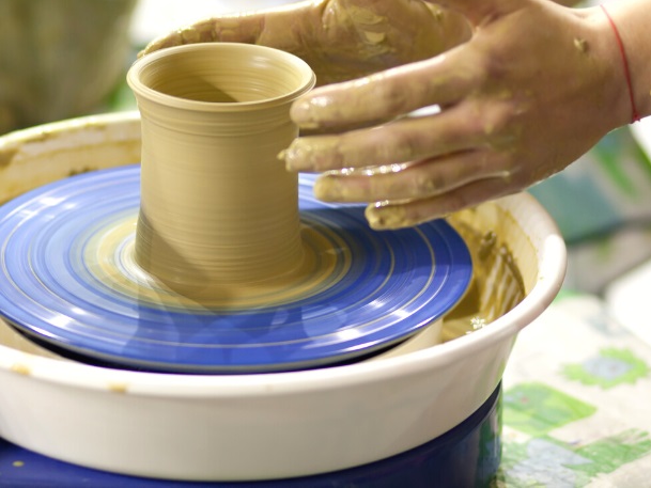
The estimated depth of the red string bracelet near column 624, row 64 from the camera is 76.6 cm.
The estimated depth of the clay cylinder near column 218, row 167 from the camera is 78.9 cm.
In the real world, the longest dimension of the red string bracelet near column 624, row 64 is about 6.1 cm.
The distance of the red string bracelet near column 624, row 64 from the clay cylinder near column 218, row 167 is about 20.6 cm.
